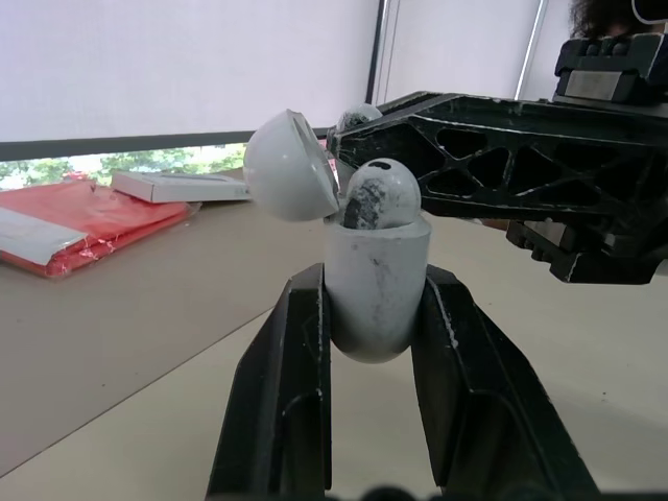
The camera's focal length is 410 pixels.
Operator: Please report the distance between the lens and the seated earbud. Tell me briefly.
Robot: The seated earbud lies at roughly 2.8 in from the camera.
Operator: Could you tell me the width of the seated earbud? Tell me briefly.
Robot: The width across the seated earbud works out to 0.5 in.
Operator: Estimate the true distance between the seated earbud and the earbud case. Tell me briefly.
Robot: The distance separating the seated earbud and the earbud case is roughly 0.7 in.
